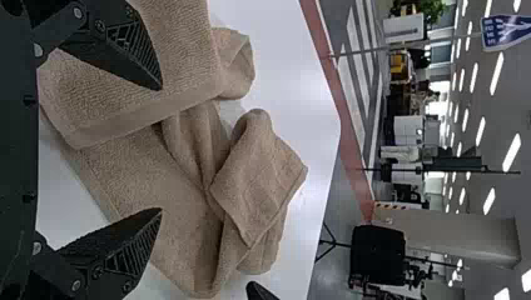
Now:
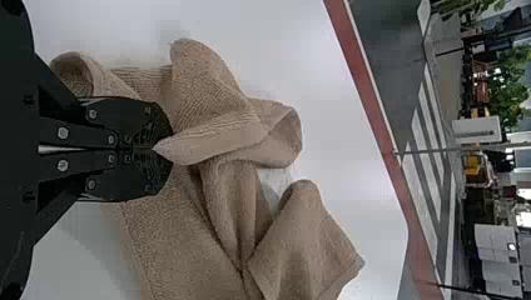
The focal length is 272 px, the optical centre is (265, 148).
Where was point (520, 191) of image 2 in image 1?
[431, 85]
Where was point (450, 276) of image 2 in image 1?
[372, 161]
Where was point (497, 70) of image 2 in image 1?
out of view
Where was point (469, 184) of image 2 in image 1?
[393, 81]
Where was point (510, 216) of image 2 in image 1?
[421, 107]
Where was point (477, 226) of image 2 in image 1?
[396, 118]
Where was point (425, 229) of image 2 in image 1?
[355, 124]
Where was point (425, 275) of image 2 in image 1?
[353, 163]
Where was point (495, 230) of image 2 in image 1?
[409, 120]
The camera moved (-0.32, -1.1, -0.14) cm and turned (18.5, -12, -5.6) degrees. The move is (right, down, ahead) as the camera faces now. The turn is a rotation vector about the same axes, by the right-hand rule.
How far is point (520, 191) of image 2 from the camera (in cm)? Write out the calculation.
Match in image 1: (431, 85)
Lens distortion: small
Corrected for the turn = (431, 85) rotated by (-18.5, 12, 5.6) degrees = (521, 193)
Shift in y = 193 − 191 = 2 px, too small to triangulate
Depth ≈ 765.6 cm
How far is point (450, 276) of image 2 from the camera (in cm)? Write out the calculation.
Match in image 1: (372, 161)
Lens distortion: small
Corrected for the turn = (372, 161) rotated by (-18.5, 12, 5.6) degrees = (451, 278)
Shift in y = 278 − 276 = 2 px, too small to triangulate
Depth ≈ 515.7 cm
